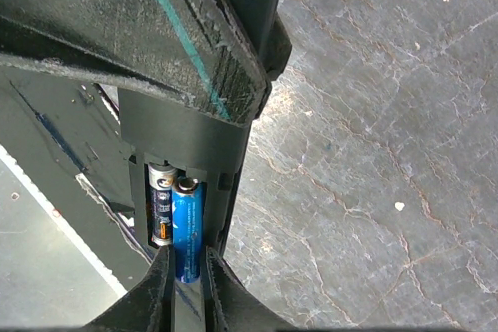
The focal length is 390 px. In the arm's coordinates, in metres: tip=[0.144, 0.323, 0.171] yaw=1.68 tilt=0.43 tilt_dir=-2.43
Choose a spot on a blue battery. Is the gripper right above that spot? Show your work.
Blue battery: pixel (187, 188)
Going straight down, the gripper lands at: (187, 251)
Gap right in the image ≈ 0.002 m
Gap up in the image ≈ 0.032 m
Image right, in the arm's axes = (cos(yaw), sin(yaw)) = (cos(1.68), sin(1.68)) = (-0.109, 0.994)
Image up, in the arm's axes = (-sin(yaw), cos(yaw)) = (-0.994, -0.109)
Move = gap right × image right + gap up × image up = 0.002 × (-0.109, 0.994) + 0.032 × (-0.994, -0.109) = (-0.032, -0.002) m
Target = tip + move = (0.144, 0.323) + (-0.032, -0.002) = (0.112, 0.321) m
Distance to move = √((-0.032)² + (-0.002)²) = 0.032 m
Lined up (within 0.02 m)? 0.032 ≥ 0.02, so no
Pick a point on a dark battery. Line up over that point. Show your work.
Dark battery: pixel (160, 175)
Going straight down, the gripper lands at: (187, 251)
Gap right in the image ≈ -0.006 m
Gap up in the image ≈ 0.036 m
Image right, in the arm's axes = (cos(yaw), sin(yaw)) = (cos(1.68), sin(1.68)) = (-0.109, 0.994)
Image up, in the arm's axes = (-sin(yaw), cos(yaw)) = (-0.994, -0.109)
Move = gap right × image right + gap up × image up = -0.006 × (-0.109, 0.994) + 0.036 × (-0.994, -0.109) = (-0.035, -0.010) m
Target = tip + move = (0.144, 0.323) + (-0.035, -0.010) = (0.109, 0.313) m
Distance to move = √((-0.035)² + (-0.010)²) = 0.036 m
Lined up before moving (within 0.02 m)? 0.036 ≥ 0.02, so no
